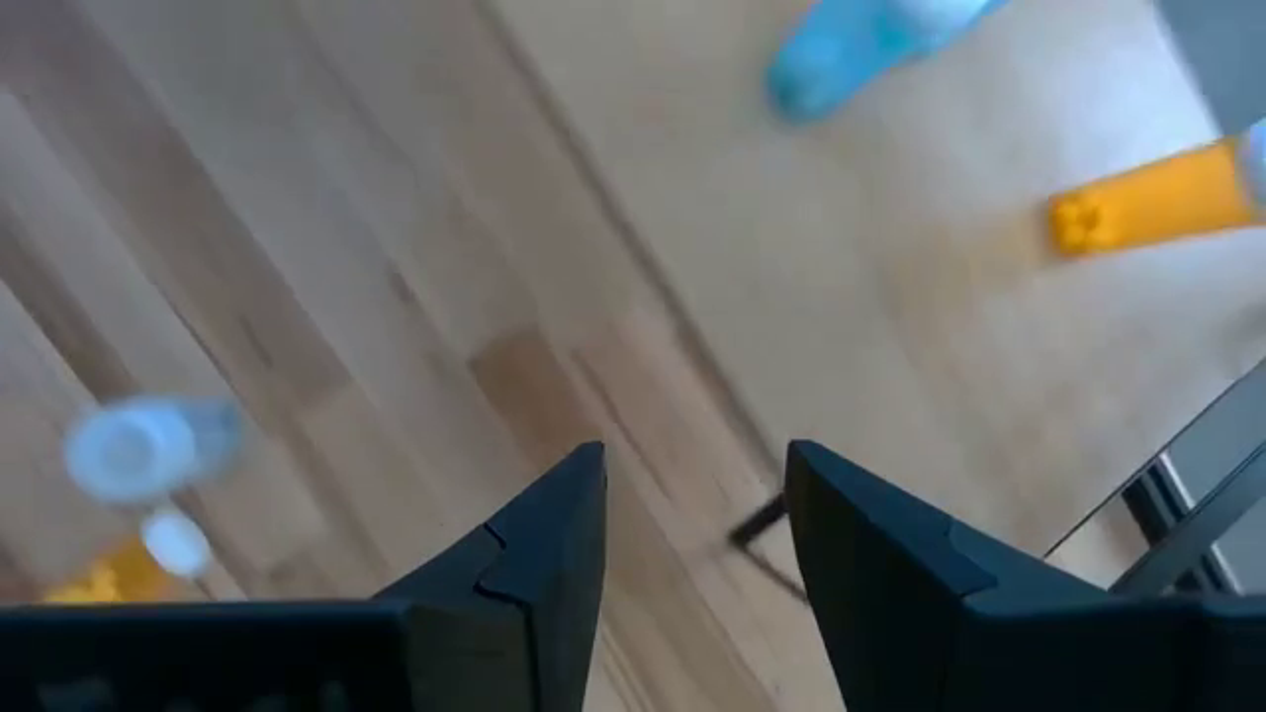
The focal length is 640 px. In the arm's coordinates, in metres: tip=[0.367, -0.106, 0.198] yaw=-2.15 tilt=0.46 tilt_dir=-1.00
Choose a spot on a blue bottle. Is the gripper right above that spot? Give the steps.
Blue bottle: pixel (849, 48)
Where the gripper would land: (582, 417)
Gap right in the picture ~ 0.045 m
Gap up in the picture ~ 0.095 m
Picture right, in the arm's axes = (cos(yaw), sin(yaw)) = (cos(-2.15), sin(-2.15)) = (-0.547, -0.837)
Picture up, in the arm's axes = (-sin(yaw), cos(yaw)) = (0.837, -0.547)
Move = gap right * picture right + gap up * picture up = 0.045 * (-0.547, -0.837) + 0.095 * (0.837, -0.547) = (0.055, -0.090) m
Target = tip + move = (0.367, -0.106) + (0.055, -0.090) = (0.422, -0.196) m
Distance to move = sqrt(0.055**2 + (-0.090)**2) = 0.105 m
Lined up (within 0.02 m)? 0.105 >= 0.02, so no
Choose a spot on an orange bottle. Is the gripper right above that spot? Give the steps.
Orange bottle: pixel (1158, 200)
Where the gripper would land: (582, 417)
Gap right in the picture ~ 0.138 m
Gap up in the picture ~ 0.065 m
Picture right, in the arm's axes = (cos(yaw), sin(yaw)) = (cos(-2.15), sin(-2.15)) = (-0.547, -0.837)
Picture up, in the arm's axes = (-sin(yaw), cos(yaw)) = (0.837, -0.547)
Move = gap right * picture right + gap up * picture up = 0.138 * (-0.547, -0.837) + 0.065 * (0.837, -0.547) = (-0.021, -0.151) m
Target = tip + move = (0.367, -0.106) + (-0.021, -0.151) = (0.346, -0.257) m
Distance to move = sqrt((-0.021)**2 + (-0.151)**2) = 0.152 m
Lined up (within 0.02 m)? 0.152 >= 0.02, so no
